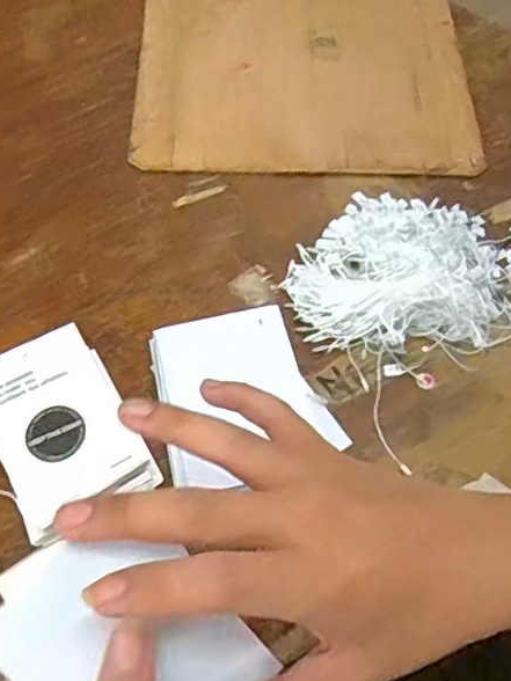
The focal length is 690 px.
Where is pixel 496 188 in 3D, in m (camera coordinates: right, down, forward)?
(0.165, -0.105, 0.475)

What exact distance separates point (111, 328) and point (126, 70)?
222 millimetres

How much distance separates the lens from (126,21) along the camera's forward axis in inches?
21.15

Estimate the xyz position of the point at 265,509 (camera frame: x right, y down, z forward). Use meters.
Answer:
(0.004, 0.061, 0.252)

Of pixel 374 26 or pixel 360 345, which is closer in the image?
pixel 360 345

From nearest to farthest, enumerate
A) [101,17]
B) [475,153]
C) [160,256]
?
1. [160,256]
2. [475,153]
3. [101,17]

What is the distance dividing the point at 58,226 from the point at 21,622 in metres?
0.270

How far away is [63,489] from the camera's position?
1.091ft

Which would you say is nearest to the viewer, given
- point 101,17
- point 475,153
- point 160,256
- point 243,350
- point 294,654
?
point 294,654

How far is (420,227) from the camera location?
0.440 metres

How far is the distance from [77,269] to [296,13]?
29.4 cm

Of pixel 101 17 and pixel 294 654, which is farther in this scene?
pixel 101 17

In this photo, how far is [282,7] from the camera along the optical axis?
558 millimetres

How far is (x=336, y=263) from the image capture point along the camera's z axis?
0.429 m

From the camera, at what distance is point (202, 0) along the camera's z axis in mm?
555

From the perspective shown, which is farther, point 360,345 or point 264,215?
point 264,215

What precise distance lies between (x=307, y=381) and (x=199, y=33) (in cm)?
31.1

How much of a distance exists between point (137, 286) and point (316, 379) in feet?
0.409

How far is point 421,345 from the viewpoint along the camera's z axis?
41.1 centimetres

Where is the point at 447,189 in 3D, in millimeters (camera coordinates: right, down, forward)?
(131, -103, 470)

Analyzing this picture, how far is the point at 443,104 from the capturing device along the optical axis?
50.8cm

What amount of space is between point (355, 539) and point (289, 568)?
28 millimetres

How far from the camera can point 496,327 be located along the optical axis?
1.365 feet
